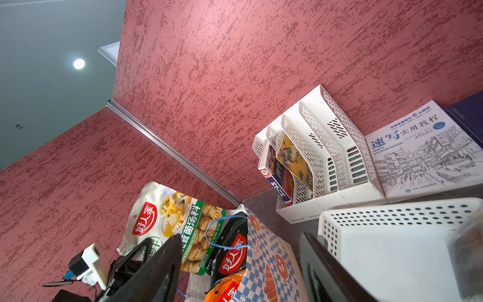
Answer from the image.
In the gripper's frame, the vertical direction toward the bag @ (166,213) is down.
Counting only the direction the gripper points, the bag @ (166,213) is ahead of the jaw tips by 25.7cm.
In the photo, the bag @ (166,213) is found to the left of the gripper.
